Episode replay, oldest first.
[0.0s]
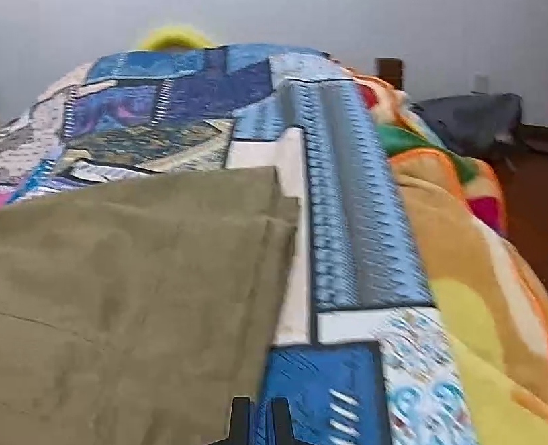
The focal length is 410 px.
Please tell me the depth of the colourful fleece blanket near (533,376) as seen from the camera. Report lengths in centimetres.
23.3 centimeters
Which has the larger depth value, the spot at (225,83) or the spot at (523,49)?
the spot at (523,49)
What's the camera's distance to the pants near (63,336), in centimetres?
21.1 centimeters
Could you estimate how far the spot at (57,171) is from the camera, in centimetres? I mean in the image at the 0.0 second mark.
42.0 centimeters
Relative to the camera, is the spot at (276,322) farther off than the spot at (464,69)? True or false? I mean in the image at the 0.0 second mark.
false
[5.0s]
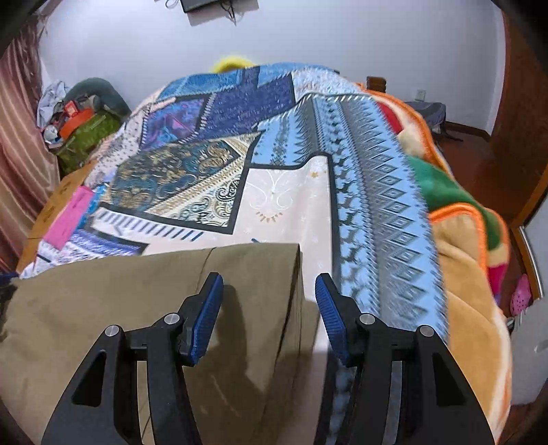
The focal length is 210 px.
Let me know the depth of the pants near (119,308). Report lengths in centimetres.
12.1 centimeters
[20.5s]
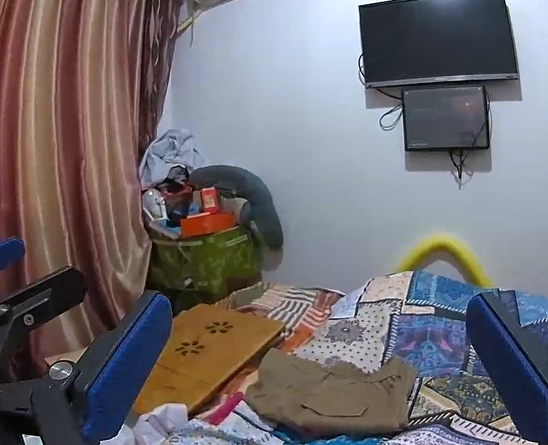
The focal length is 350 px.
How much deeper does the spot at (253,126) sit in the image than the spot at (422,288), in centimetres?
106.7 centimeters
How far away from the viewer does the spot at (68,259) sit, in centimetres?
147.0 centimeters
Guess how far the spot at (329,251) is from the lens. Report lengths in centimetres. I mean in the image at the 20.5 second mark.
184.9 centimeters
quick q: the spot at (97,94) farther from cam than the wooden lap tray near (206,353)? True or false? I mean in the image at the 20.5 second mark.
true
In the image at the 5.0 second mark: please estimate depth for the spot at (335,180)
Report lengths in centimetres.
18.4 centimeters
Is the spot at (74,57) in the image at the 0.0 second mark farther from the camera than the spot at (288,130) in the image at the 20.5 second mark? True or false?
false
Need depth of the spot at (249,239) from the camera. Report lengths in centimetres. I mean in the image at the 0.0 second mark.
31.1 centimeters
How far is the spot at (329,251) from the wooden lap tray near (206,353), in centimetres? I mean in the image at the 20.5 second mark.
111.5 centimeters
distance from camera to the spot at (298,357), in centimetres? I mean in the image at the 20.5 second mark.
78.6 centimeters
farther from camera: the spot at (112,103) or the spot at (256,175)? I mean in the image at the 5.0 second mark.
the spot at (112,103)
